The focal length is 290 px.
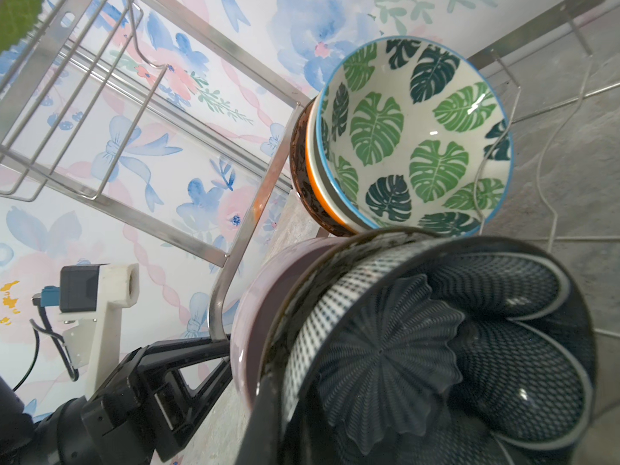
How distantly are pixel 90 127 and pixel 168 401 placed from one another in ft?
2.006

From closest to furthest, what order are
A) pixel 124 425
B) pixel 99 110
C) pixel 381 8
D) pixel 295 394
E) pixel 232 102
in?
1. pixel 295 394
2. pixel 124 425
3. pixel 381 8
4. pixel 232 102
5. pixel 99 110

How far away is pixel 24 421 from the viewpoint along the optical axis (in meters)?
0.189

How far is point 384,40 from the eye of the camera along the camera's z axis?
0.593 feet

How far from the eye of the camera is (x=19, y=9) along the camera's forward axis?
0.307 ft

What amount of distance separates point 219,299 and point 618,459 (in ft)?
0.758

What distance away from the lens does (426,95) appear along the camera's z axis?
0.209 metres

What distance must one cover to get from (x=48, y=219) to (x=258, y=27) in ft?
1.717

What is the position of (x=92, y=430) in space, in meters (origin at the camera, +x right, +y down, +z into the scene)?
(-0.138, 0.118, 0.176)

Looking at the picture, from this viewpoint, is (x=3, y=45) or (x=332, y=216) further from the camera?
(x=332, y=216)

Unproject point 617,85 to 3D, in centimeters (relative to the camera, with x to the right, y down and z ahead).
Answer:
(19.5, -8.8, 19.8)

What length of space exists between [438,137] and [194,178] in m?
0.595

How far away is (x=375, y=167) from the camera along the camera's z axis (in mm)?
224

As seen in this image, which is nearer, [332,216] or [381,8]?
[332,216]

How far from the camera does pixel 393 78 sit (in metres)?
0.203

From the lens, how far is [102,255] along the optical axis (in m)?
0.572

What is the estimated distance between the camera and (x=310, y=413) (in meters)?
0.072

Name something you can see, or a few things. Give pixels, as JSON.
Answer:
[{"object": "black-and-white floral bowl", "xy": [435, 362]}]
